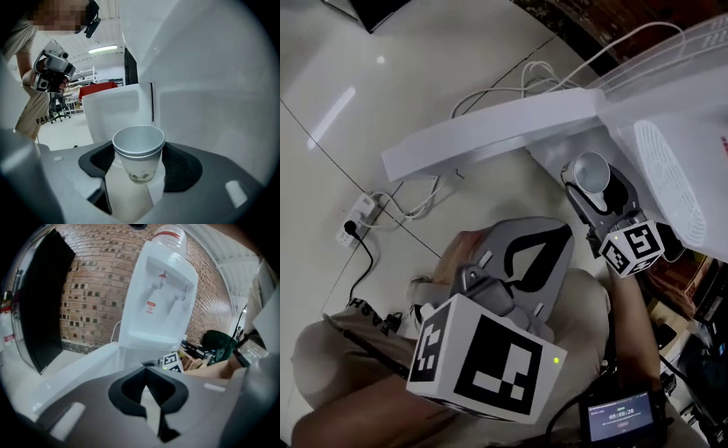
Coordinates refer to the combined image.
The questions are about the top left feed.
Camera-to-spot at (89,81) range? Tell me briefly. About 2.56m.
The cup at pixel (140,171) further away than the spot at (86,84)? No
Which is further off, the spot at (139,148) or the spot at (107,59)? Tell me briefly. The spot at (107,59), it's more distant.
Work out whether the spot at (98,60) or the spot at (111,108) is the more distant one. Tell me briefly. It's the spot at (98,60).
